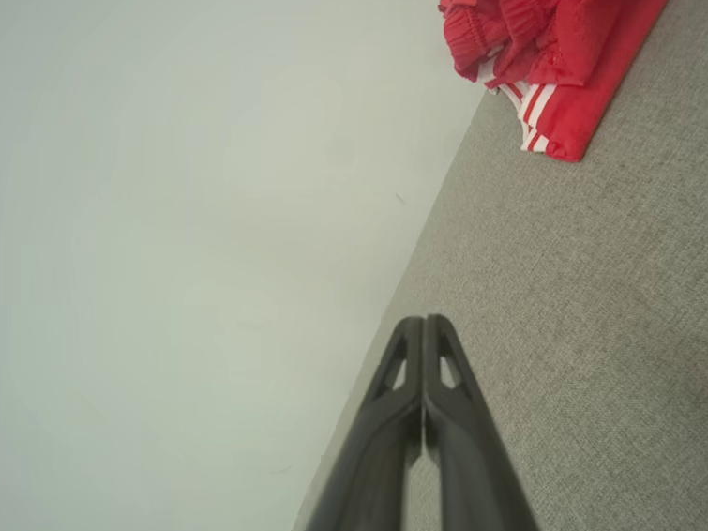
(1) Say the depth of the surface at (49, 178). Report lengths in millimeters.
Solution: About 570 millimeters.
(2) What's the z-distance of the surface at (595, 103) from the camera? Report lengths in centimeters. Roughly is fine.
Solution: Its depth is about 18 centimeters.
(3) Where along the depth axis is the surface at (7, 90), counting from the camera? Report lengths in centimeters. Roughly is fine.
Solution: That's 52 centimeters.
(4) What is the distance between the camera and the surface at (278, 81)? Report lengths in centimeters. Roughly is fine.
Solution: It's about 51 centimeters away.
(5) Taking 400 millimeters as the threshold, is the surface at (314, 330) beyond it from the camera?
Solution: yep
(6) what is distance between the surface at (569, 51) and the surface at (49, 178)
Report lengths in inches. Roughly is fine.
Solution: Roughly 23 inches in a straight line.
